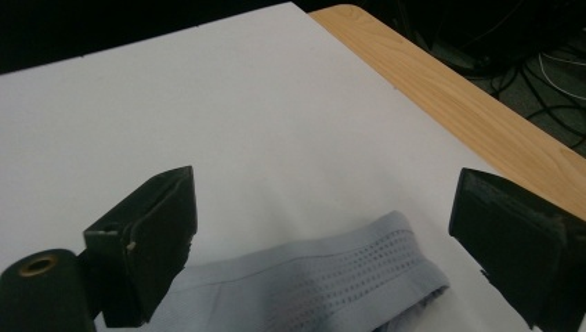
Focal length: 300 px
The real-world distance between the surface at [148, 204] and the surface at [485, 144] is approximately 0.281 m.
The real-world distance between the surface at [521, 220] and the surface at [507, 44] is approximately 1.398 m.
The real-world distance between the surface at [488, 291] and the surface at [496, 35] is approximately 1.308 m.
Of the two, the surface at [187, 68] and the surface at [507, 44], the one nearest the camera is the surface at [187, 68].
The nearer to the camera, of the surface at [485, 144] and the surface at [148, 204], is the surface at [148, 204].
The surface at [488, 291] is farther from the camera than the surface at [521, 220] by 0.100 m.
